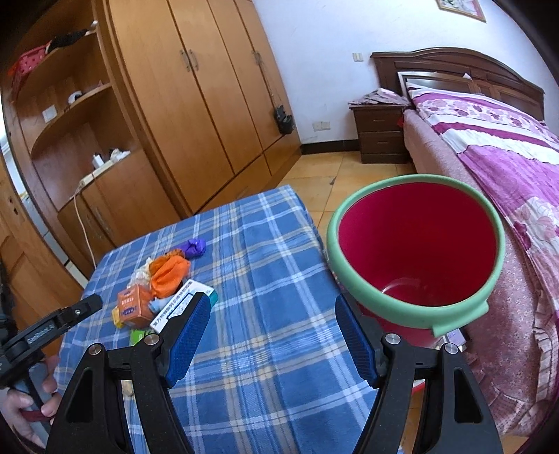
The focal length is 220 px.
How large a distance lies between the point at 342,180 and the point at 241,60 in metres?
1.20

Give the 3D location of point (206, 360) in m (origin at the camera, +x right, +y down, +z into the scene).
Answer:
(-0.074, 0.133, 0.201)

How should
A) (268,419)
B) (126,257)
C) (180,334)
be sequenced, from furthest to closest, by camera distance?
(126,257) → (268,419) → (180,334)

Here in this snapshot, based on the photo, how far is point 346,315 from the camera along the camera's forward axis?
9.5 centimetres

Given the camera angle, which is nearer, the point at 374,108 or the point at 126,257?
the point at 126,257

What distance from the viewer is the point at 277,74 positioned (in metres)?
1.59

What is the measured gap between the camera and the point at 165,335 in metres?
0.07

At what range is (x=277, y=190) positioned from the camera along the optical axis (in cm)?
46.1

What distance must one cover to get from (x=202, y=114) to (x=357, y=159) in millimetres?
1409

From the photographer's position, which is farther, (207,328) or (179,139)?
(179,139)

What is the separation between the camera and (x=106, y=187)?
66.5 centimetres

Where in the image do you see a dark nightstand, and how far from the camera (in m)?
[380,132], 1.432 m

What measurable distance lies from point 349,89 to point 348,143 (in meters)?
0.56

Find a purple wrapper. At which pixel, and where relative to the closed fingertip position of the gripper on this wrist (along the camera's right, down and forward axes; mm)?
[195,247], offset (-133, -22, 213)

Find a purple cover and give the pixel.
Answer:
(506, 157)

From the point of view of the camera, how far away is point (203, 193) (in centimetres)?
103.3

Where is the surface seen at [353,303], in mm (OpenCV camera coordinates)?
(39, 32, 99)

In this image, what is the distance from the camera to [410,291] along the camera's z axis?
0.39 meters

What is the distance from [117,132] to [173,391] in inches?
42.35

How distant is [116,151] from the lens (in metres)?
0.75
